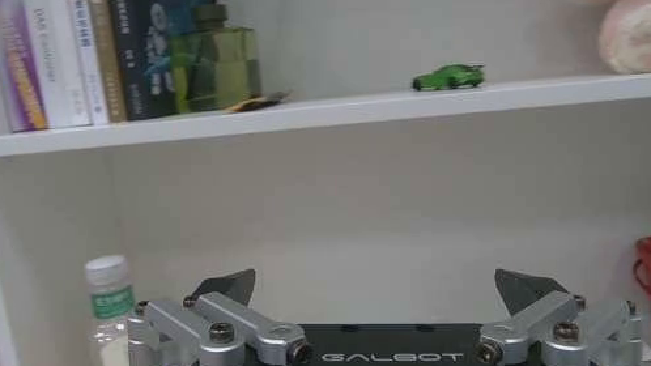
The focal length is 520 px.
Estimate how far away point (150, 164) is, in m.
0.725
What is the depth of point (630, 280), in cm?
70.5
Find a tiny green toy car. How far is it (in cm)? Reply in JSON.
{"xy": [454, 76], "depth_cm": 51.2}
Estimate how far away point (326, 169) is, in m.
0.709
